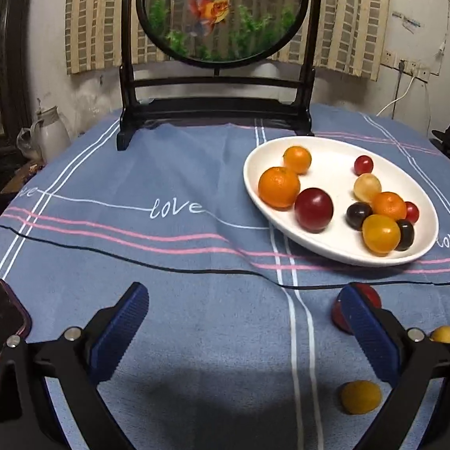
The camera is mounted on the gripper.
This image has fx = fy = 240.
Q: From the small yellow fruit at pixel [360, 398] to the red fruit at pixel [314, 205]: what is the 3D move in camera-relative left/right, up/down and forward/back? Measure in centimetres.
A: left by 0.8 / up by 12.5 / forward by 11.4
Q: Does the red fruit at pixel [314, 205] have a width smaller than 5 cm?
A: Yes
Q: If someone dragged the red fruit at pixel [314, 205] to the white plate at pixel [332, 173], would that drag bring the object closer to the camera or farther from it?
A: farther
